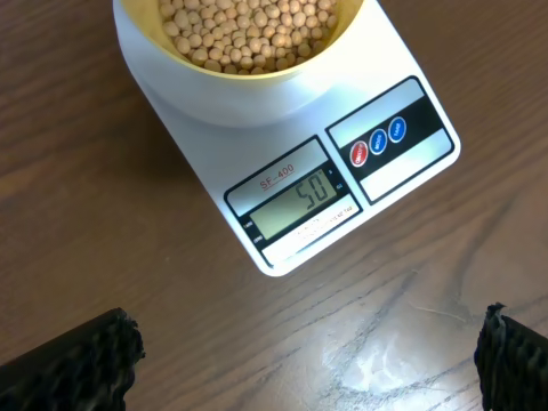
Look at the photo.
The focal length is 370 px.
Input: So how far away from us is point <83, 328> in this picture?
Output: Around 8.5 cm.
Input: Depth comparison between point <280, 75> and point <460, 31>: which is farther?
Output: Point <460, 31> is farther.
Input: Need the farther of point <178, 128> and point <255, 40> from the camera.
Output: That's point <178, 128>.
